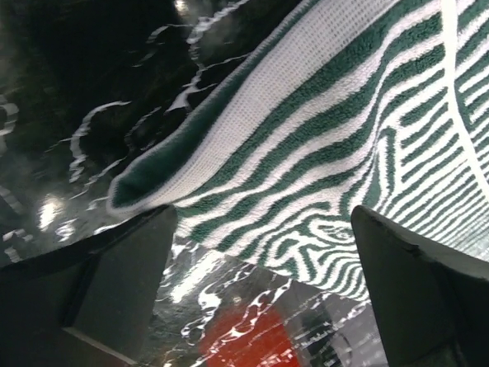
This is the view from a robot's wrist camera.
> how far sideways is the zebra-striped towel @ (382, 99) from the tool tip
Laterally, the zebra-striped towel lies away from the gripper tips by 5.6 centimeters right.
> How much farther forward along the gripper's axis is the zebra-striped towel than the fingertips?
The approach-axis offset between the TCP and the zebra-striped towel is 4.1 centimeters.
